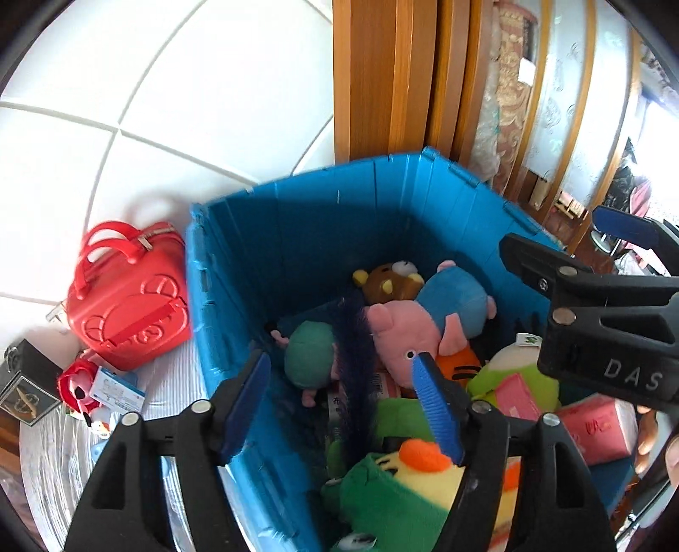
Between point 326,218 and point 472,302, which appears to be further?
point 326,218

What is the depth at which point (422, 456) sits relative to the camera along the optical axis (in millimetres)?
148

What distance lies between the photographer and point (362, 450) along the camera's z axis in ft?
0.790

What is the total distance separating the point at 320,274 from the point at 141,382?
0.440m

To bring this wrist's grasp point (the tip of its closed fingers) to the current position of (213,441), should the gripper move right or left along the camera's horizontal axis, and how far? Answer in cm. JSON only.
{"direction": "left", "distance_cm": 3.7}

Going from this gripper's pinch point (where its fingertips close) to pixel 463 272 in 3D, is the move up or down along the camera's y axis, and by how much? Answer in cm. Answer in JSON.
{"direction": "up", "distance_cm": 5.4}

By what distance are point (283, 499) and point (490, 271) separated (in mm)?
365

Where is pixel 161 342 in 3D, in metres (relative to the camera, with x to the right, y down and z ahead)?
(-0.336, 0.105, 0.408)

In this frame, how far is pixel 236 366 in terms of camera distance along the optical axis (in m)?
0.163

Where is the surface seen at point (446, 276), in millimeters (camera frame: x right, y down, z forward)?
(144, -14, 325)

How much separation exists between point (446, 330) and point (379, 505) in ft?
0.701

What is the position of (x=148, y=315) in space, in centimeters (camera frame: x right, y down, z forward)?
(-32.4, 4.9, 35.9)

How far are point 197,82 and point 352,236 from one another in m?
0.397

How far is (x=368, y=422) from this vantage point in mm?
261

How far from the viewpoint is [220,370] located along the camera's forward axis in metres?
0.150

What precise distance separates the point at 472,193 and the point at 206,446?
1.280 ft

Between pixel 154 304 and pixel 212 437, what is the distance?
0.396 m

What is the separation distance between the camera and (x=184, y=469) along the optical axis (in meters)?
0.047

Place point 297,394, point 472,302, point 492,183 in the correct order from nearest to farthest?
point 472,302, point 297,394, point 492,183

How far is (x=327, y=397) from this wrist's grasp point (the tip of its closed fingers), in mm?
262

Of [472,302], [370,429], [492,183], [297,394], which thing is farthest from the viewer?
[492,183]

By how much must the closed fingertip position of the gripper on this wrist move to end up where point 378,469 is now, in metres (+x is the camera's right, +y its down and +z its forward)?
(0.029, 0.095, 0.020)

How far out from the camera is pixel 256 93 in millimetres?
371

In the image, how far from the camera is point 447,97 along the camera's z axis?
1.489 ft

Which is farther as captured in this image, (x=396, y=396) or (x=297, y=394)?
(x=297, y=394)

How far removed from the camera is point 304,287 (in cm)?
45.6
